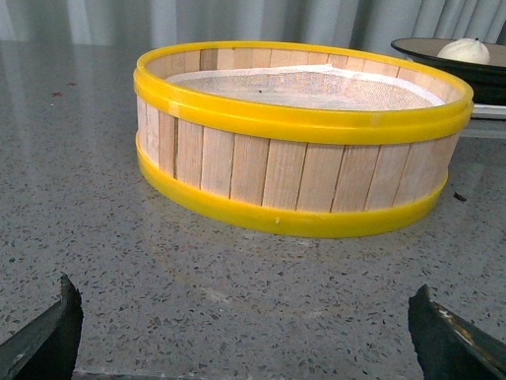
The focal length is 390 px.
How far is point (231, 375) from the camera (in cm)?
13.9
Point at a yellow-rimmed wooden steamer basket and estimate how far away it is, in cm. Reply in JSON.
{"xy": [288, 170], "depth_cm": 19.6}
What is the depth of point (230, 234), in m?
0.214
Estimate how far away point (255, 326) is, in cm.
15.8
